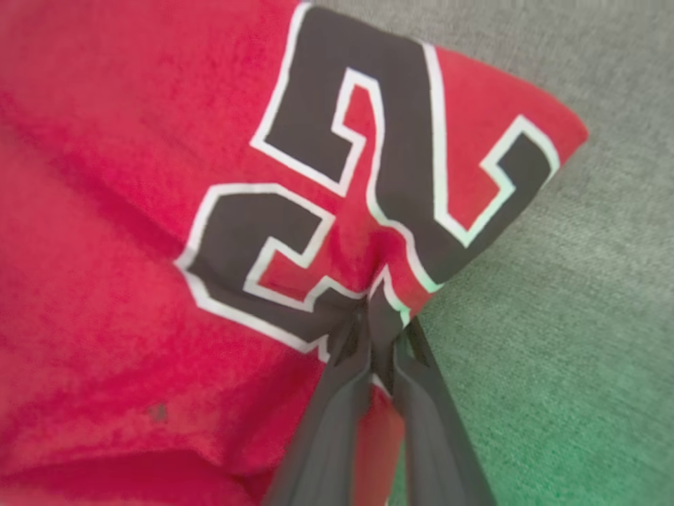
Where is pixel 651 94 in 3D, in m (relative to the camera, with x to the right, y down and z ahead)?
(0.078, -0.040, 0.076)

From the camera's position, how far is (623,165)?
0.077 m

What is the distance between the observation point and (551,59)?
0.084m

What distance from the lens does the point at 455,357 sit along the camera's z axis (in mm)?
89

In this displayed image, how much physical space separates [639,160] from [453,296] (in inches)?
2.23

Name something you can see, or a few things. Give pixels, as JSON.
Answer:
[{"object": "red cloth", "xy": [104, 247]}]

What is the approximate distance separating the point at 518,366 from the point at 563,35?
8.7 cm

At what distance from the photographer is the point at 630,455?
0.074 metres

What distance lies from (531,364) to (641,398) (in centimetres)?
2.6

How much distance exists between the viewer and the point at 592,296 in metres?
0.078

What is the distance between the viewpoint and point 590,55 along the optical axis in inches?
3.18

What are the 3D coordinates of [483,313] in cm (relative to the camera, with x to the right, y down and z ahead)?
(3.8, 1.6, 8.6)

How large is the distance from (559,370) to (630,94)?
7.1 centimetres

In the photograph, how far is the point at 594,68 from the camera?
0.080 meters

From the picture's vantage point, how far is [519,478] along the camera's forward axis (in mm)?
82
